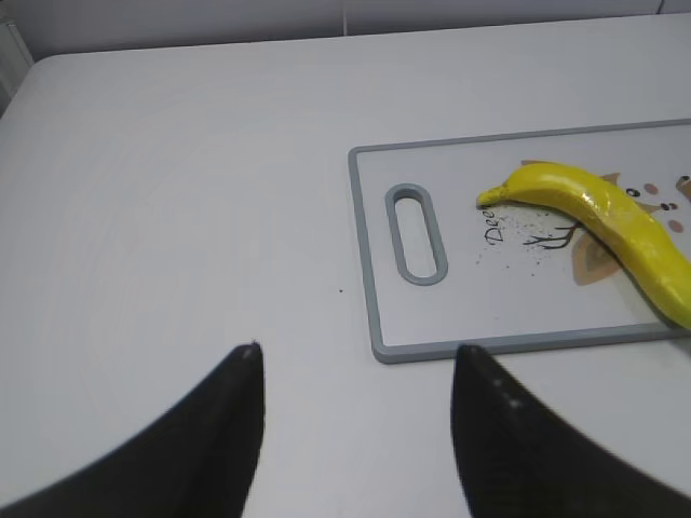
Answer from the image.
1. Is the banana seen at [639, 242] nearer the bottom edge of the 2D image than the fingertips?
No.
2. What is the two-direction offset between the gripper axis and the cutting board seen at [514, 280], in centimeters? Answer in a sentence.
Go 12.6 centimeters to the right and 9.9 centimeters down.
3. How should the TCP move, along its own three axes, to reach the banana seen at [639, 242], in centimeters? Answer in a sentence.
In the end effector's own frame, reaching the banana seen at [639, 242] takes a move of 21.3 centimeters to the right, 6.6 centimeters down and 27.3 centimeters forward.
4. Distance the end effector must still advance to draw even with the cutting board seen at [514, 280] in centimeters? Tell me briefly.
27.8 centimeters in the pointing direction.
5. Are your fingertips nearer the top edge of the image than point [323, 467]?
Yes.
